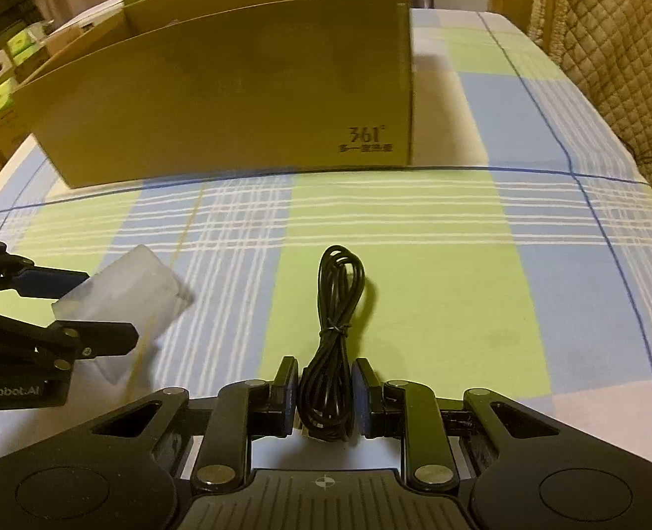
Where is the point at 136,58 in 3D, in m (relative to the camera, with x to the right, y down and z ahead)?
(-0.123, -0.135, 0.193)

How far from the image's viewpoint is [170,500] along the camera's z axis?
0.153 ft

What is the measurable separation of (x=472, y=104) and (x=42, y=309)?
1.302 feet

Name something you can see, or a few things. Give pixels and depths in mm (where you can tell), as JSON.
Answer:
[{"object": "table", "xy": [475, 243], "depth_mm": 207}, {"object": "long open cardboard box", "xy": [236, 98], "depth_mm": 220}, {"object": "tied black cable", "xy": [340, 292]}]

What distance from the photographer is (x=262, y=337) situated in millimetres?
188

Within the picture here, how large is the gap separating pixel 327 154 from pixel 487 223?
0.117 meters

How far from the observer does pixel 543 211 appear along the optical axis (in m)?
0.216

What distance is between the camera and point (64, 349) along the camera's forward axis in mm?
129

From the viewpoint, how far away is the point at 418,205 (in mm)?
232

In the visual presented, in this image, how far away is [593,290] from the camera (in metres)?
0.175

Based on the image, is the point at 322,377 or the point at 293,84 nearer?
the point at 322,377

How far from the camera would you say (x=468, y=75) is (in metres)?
0.335

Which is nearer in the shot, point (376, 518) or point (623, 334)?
point (376, 518)

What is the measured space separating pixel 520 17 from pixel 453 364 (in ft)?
2.058

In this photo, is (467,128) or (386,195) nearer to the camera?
(386,195)

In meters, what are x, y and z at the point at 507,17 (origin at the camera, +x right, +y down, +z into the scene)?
(0.310, -0.429, 0.480)

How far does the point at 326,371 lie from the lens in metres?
0.139

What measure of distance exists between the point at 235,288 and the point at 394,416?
141 millimetres
